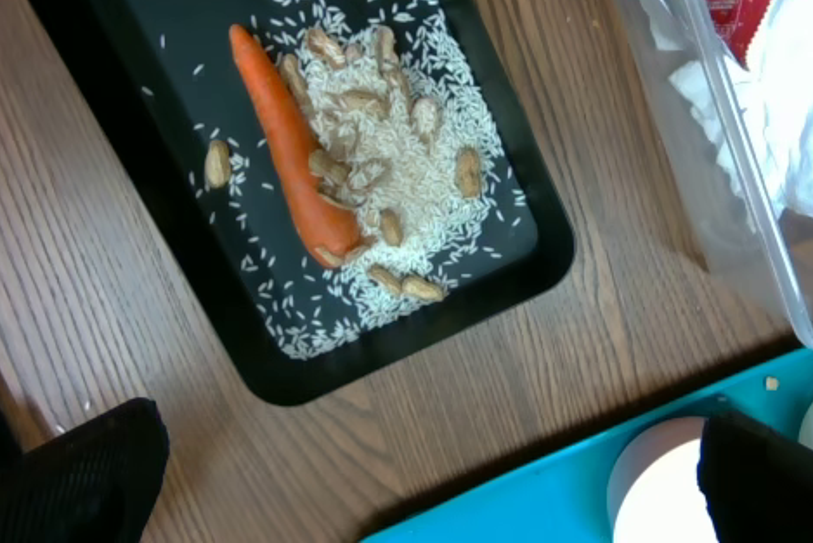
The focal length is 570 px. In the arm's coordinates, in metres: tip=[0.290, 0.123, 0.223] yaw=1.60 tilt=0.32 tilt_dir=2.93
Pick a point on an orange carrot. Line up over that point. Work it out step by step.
Orange carrot: at (326, 228)
Spot straight below the gripper: (403, 235)
Error right in the image ≈ -0.041 m
Error up in the image ≈ 0.005 m
Image right, in the arm's axes = (cos(yaw), sin(yaw)) = (cos(1.60), sin(1.60)) = (-0.029, 1.000)
Image up, in the arm's axes = (-sin(yaw), cos(yaw)) = (-1.000, -0.029)
Move = error right × image right + error up × image up = -0.041 × (-0.029, 1.000) + 0.005 × (-1.000, -0.029) = (-0.004, -0.041) m
Goal = tip + move = (0.290, 0.123) + (-0.004, -0.041) = (0.286, 0.082) m
Distance to move = √((-0.004)² + (-0.041)²) = 0.041 m
Lined up before moving (within 0.02 m)? 0.041 ≥ 0.02, so no
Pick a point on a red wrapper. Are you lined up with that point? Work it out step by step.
Red wrapper: at (735, 2)
Spot straight below the gripper: (403, 235)
Error right in the image ≈ 0.155 m
Error up in the image ≈ 0.118 m
Image right, in the arm's axes = (cos(yaw), sin(yaw)) = (cos(1.60), sin(1.60)) = (-0.029, 1.000)
Image up, in the arm's axes = (-sin(yaw), cos(yaw)) = (-1.000, -0.029)
Move = error right × image right + error up × image up = 0.155 × (-0.029, 1.000) + 0.118 × (-1.000, -0.029) = (-0.122, 0.152) m
Goal = tip + move = (0.290, 0.123) + (-0.122, 0.152) = (0.168, 0.275) m
Distance to move = √((-0.122)² + 0.152²) = 0.195 m
Lined up (within 0.02 m)? 0.195 ≥ 0.02, so no
